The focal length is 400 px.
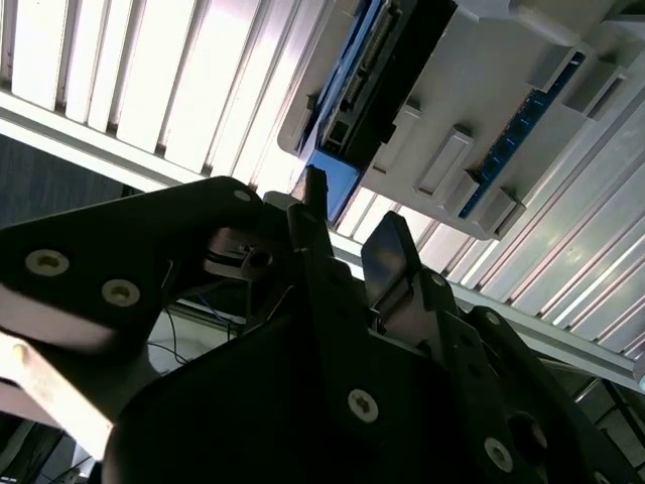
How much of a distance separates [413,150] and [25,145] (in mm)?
1189

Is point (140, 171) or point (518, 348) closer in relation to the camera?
point (518, 348)

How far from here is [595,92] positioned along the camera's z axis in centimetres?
27.1

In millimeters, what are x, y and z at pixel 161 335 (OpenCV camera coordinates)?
(-523, 314, 1302)

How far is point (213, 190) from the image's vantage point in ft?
0.350

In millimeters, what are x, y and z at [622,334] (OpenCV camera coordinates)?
(317, 100, 415)

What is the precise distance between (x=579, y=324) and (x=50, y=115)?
52.0 cm

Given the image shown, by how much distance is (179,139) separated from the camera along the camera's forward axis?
0.317m

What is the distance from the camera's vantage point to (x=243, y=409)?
0.204ft

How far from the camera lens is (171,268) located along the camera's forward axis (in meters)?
0.095

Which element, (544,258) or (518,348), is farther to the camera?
(544,258)

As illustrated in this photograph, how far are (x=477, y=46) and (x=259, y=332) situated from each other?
273 mm

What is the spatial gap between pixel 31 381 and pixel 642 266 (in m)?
0.462

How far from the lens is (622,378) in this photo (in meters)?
0.442

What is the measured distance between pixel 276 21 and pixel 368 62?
0.158 m

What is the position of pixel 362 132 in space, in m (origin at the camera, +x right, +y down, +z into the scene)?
(0.016, -0.043, 0.159)

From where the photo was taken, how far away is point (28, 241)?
6.9cm

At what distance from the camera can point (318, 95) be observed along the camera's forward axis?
289mm

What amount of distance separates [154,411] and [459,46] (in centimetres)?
29.1

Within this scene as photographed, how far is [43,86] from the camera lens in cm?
29.6

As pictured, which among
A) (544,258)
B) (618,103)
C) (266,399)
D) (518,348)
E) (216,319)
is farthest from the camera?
(216,319)

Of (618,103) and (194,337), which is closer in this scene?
(618,103)

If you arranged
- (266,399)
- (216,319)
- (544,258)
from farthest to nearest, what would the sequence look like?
1. (216,319)
2. (544,258)
3. (266,399)
